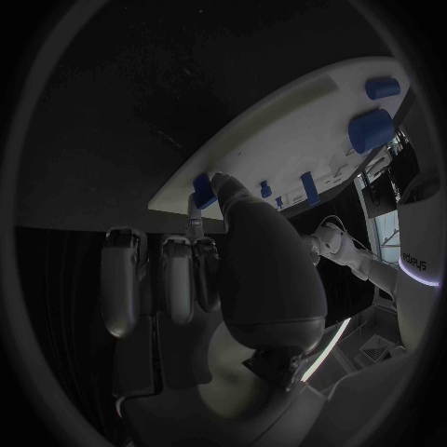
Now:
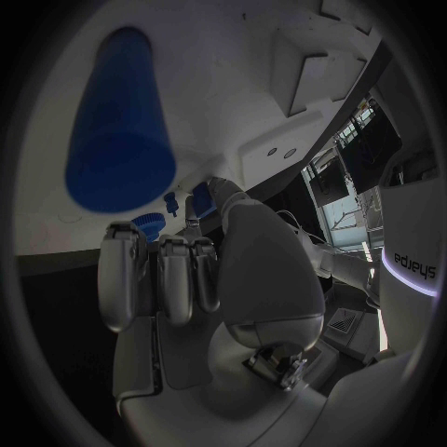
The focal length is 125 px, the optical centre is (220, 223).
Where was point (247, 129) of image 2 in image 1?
[318, 175]
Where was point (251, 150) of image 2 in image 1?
[318, 182]
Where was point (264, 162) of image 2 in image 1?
[323, 185]
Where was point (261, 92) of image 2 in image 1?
[325, 166]
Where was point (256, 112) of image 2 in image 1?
[322, 171]
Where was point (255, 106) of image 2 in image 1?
[322, 170]
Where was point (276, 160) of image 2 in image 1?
[329, 184]
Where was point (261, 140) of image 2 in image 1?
[322, 178]
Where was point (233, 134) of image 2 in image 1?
[312, 178]
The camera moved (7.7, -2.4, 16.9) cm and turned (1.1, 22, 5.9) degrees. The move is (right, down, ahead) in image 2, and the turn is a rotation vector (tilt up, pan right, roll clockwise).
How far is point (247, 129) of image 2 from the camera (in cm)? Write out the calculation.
In image 1: (318, 175)
Lens distortion: too large to triangulate
Depth by eye ≈ 9.7 cm
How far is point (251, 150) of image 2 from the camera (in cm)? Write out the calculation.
In image 1: (318, 182)
Lens distortion: too large to triangulate
Depth by eye ≈ 11.9 cm
